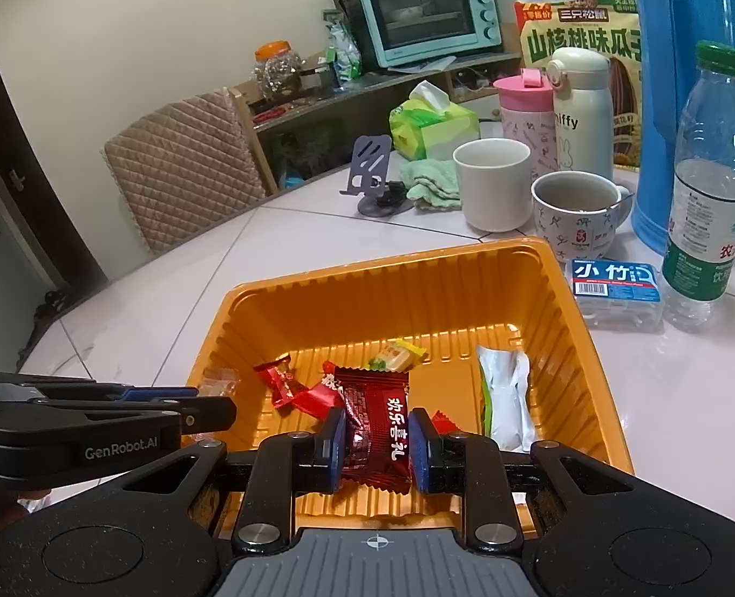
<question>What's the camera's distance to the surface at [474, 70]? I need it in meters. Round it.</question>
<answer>1.16 meters.</answer>
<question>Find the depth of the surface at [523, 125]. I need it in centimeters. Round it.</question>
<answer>42 centimeters.</answer>
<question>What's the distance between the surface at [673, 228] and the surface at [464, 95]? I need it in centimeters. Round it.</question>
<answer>105 centimeters.</answer>
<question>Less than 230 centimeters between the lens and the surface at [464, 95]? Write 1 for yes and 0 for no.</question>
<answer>1</answer>
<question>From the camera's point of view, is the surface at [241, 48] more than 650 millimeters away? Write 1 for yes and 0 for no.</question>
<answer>1</answer>
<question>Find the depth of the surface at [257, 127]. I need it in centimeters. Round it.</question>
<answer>96 centimeters.</answer>
